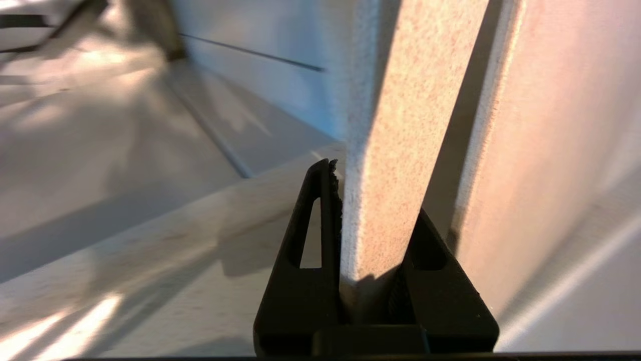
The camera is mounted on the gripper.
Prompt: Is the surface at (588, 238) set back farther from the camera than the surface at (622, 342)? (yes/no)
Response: yes

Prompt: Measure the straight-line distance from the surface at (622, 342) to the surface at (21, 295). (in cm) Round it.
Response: ~38 cm

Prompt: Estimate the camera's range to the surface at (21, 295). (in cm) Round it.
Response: ~14 cm

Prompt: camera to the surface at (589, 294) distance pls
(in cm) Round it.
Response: ~28 cm

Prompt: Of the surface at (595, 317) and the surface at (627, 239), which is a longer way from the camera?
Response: the surface at (627, 239)

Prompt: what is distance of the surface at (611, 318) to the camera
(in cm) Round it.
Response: ~26 cm

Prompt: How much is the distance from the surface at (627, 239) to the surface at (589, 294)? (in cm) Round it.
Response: ~9 cm

